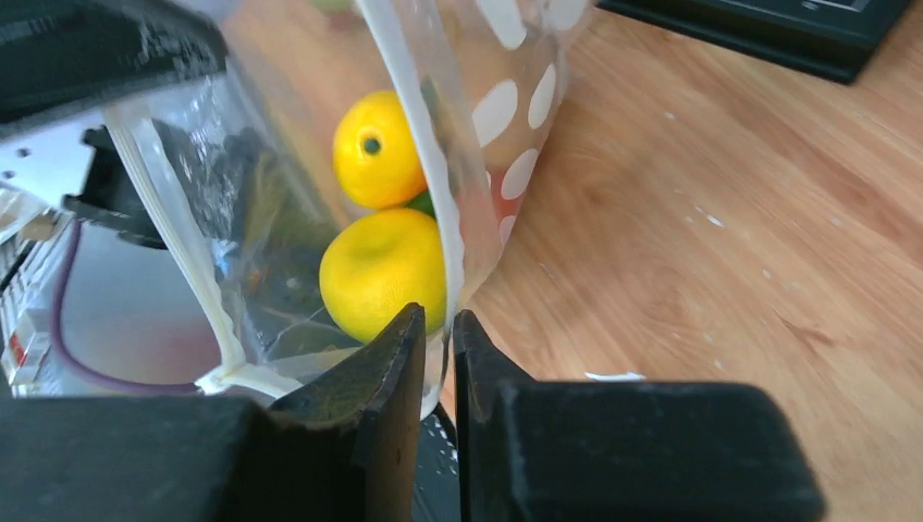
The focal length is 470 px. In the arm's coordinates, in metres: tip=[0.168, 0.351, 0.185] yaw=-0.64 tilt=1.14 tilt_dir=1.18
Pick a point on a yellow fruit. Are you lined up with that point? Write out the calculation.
Yellow fruit: at (382, 266)
Going straight down, the gripper lands at: (577, 333)
Error right in the picture ≈ -0.050 m
Error up in the picture ≈ 0.025 m
Picture right, in the arm's axes = (cos(yaw), sin(yaw)) = (cos(-0.64), sin(-0.64)) = (0.802, -0.597)
Picture up, in the arm's axes = (-sin(yaw), cos(yaw)) = (0.597, 0.802)
Move = error right * picture right + error up * picture up = -0.050 * (0.802, -0.597) + 0.025 * (0.597, 0.802) = (-0.025, 0.050) m
New position = tip + move = (0.168, 0.351) + (-0.025, 0.050) = (0.143, 0.401) m
Length of the move = sqrt((-0.025)^2 + 0.050^2) = 0.056 m
Lined up (within 0.02 m)? 0.056 >= 0.02, so no
